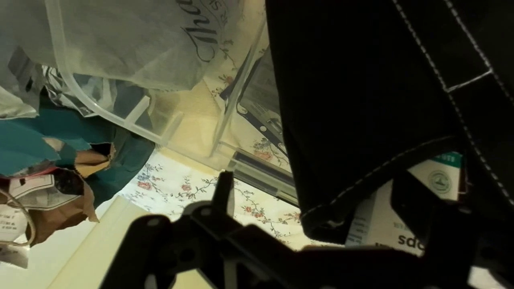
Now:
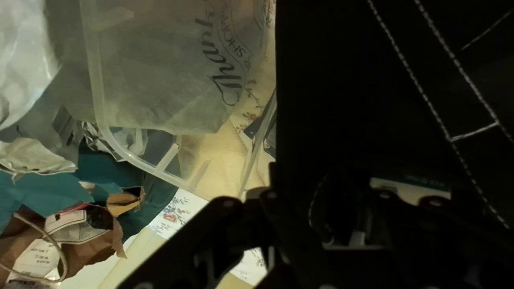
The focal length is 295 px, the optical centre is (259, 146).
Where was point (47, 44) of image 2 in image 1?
out of view
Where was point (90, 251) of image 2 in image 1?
[61, 217]
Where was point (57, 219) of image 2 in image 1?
[22, 184]
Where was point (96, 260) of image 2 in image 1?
[67, 225]
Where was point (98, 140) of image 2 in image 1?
[62, 94]
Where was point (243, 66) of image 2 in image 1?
[218, 20]
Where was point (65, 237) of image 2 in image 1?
[32, 202]
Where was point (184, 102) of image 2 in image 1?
[156, 53]
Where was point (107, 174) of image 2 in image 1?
[74, 130]
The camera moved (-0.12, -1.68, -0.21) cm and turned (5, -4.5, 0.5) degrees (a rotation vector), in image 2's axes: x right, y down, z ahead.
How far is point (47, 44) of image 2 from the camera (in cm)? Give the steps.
In image 1: out of view, so can't triangulate
Depth ≈ 13.3 cm
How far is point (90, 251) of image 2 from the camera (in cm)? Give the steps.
In image 1: (61, 217)
Lens distortion: small
Without the rotation = (61, 217) rotated by (-5, 4.5, -0.5) degrees = (89, 242)
Parallax in y = 242 - 251 = -9 px, too small to triangulate
Depth ≈ 53.9 cm
